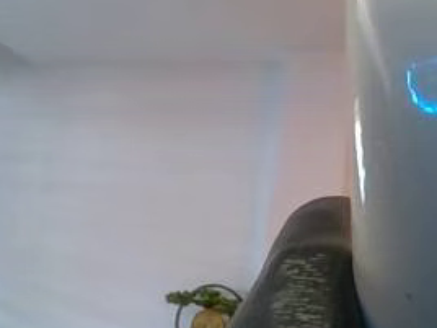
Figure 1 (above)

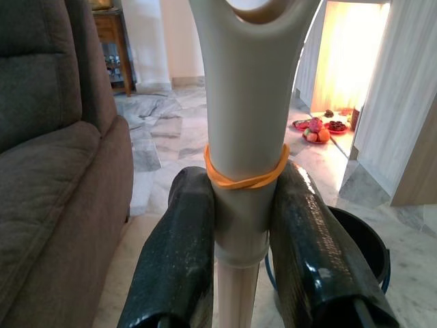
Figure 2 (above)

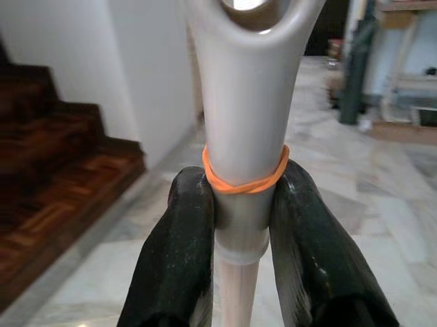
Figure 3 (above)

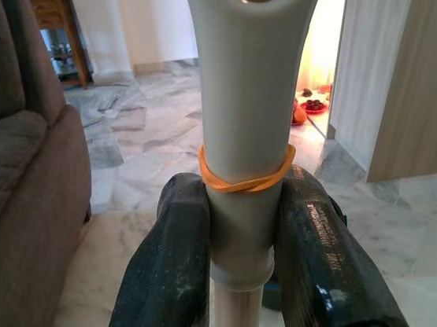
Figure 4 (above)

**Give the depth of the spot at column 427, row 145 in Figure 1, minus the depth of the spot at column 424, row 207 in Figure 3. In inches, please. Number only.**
-41.3

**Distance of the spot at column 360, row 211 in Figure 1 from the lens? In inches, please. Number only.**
2.5

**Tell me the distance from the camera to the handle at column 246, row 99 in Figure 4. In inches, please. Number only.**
2.5

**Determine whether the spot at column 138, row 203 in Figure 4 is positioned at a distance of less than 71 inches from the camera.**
Yes

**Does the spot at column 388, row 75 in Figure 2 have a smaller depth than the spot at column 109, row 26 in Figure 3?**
No

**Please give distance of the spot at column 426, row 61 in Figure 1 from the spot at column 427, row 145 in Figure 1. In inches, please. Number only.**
0.3

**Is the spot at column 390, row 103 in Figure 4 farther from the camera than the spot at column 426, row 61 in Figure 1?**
Yes

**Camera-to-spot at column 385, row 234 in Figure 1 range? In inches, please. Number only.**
2.4

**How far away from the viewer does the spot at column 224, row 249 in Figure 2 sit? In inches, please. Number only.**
3.8

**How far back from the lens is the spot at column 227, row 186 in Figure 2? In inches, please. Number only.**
3.0

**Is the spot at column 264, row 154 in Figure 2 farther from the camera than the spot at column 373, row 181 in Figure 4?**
No

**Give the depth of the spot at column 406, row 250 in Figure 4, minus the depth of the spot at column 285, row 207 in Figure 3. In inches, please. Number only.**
37.5

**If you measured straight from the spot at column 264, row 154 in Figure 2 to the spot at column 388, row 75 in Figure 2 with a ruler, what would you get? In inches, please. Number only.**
53.7

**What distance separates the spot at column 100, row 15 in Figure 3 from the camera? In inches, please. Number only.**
37.0

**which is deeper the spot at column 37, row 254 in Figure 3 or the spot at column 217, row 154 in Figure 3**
spot at column 37, row 254 in Figure 3

